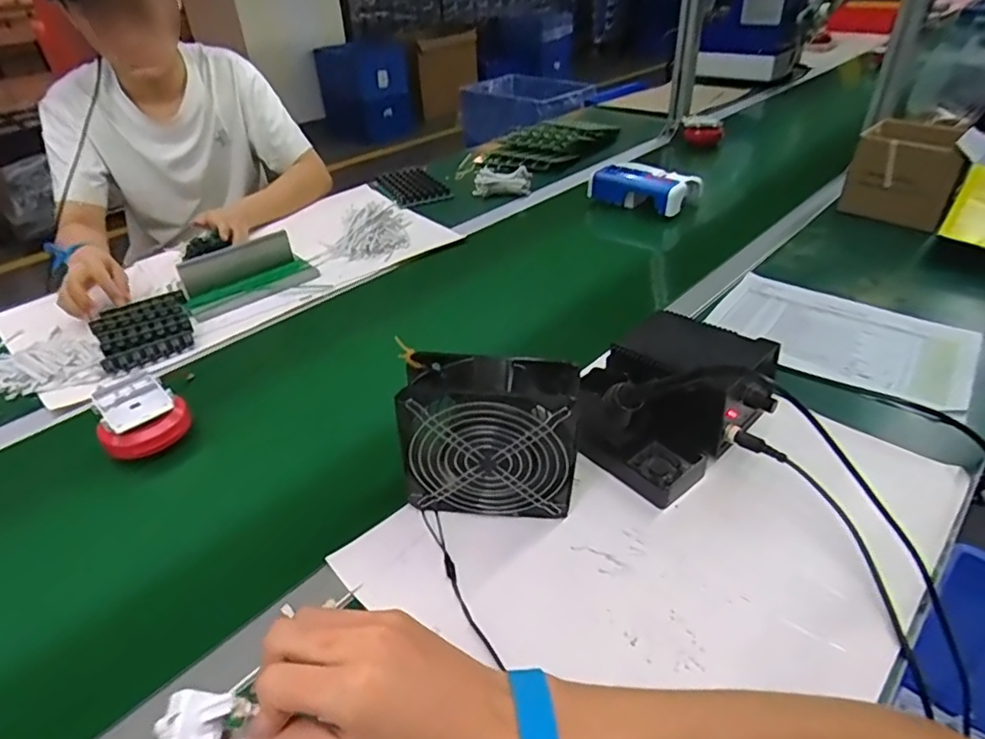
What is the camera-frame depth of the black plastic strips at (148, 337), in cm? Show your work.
Edge pixels: (99, 346), (191, 319)
Real size across the line of sight ~ 13.4 cm
Apparent size = sqrt((191 - 99)**2 + (346 - 319)**2) = 96 px
Focal length ~ 590 px
Distance from the camera = focal length * real size / apparent size = 590 * 13.4 / 96 = 82.4 cm
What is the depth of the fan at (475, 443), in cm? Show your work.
Edge pixels: (398, 433), (576, 433)
Real size across the line of sight ~ 16.2 cm
Apparent size = 576 - 398 = 178 px
Distance from the camera = focal length * real size / apparent size = 590 * 16.2 / 178 = 53.7 cm
